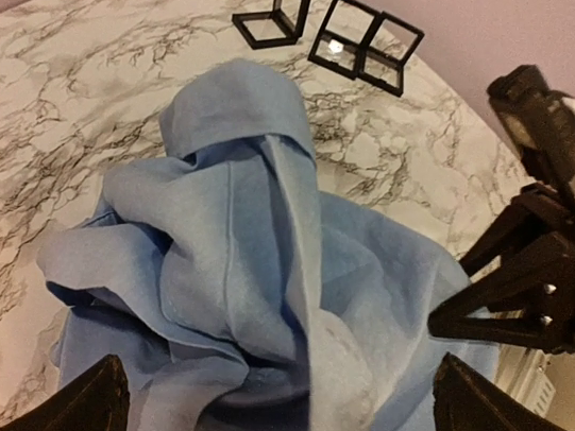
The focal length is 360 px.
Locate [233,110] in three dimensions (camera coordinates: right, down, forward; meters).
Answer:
(-0.025, -0.048, 0.160)

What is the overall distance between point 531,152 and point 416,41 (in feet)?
1.290

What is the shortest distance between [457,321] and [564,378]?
15.84 inches

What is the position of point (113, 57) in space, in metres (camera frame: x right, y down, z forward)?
(-0.200, -0.179, 0.355)

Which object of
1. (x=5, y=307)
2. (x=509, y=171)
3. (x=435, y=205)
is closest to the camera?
(x=5, y=307)

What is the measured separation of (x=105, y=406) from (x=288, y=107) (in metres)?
0.138

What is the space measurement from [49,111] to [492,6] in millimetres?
648

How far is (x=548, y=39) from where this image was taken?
16.59 inches

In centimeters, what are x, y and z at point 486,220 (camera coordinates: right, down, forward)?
(25.5, 0.9, 41.9)

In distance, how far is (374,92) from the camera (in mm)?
457

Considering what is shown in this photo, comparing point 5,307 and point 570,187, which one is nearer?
point 570,187

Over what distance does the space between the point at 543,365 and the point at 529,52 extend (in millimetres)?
473

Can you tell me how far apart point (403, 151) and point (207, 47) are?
0.894ft

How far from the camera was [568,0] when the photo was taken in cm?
36.4

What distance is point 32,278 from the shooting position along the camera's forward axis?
9.39 inches

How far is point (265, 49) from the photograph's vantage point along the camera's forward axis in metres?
0.432

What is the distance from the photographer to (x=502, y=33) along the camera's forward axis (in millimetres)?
475

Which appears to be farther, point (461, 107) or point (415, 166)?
point (461, 107)

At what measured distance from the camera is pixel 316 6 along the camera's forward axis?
0.522m

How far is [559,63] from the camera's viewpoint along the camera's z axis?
42.9cm

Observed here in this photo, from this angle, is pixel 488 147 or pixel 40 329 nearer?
pixel 40 329

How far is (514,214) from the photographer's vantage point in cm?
17.5

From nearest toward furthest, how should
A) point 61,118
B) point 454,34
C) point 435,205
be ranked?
point 61,118, point 435,205, point 454,34
